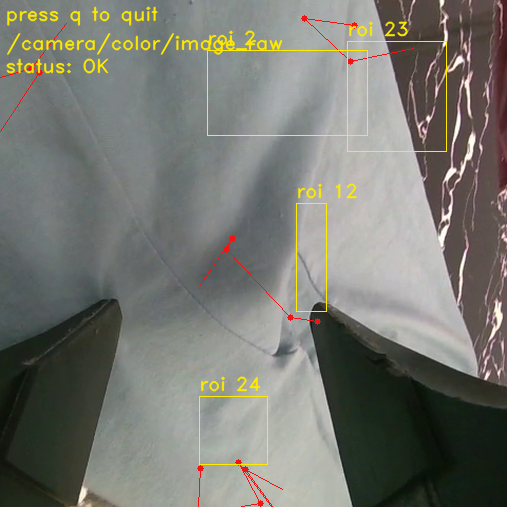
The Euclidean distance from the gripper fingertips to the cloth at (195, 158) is 2.2 inches.
